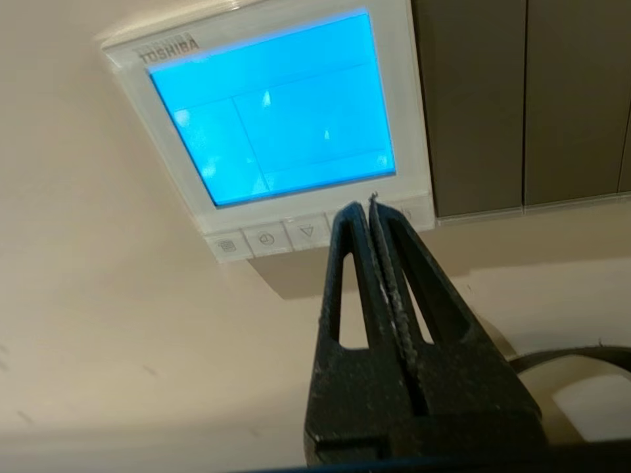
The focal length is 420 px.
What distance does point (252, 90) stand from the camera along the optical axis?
123mm

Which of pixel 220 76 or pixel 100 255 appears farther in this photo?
pixel 100 255

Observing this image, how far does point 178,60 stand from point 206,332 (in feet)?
0.474

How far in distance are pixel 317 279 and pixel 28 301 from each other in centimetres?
14.9

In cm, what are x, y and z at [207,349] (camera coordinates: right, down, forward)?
(-5.9, 6.2, 23.2)

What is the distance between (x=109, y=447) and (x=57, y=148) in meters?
0.260

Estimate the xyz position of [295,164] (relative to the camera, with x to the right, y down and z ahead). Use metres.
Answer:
(-0.006, -0.023, 0.138)

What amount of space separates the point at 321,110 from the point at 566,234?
0.374 feet

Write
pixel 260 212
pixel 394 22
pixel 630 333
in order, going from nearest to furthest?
pixel 394 22
pixel 260 212
pixel 630 333

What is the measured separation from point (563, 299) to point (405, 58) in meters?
0.141

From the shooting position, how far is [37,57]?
136 mm

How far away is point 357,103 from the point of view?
4.89 inches

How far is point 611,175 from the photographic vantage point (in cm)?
13.3

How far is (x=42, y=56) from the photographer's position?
0.444 ft

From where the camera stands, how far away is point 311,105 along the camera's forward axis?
0.125 metres

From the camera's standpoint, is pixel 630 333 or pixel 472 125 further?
pixel 630 333

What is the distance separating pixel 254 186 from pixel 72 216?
0.289 ft

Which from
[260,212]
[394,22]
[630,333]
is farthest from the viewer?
[630,333]

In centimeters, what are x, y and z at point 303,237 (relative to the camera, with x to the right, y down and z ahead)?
(-0.4, 0.0, 15.5)

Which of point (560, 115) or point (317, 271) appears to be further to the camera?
point (317, 271)

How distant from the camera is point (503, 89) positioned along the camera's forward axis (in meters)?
0.121

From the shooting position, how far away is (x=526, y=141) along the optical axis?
0.129m

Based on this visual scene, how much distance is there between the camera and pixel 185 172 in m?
0.141
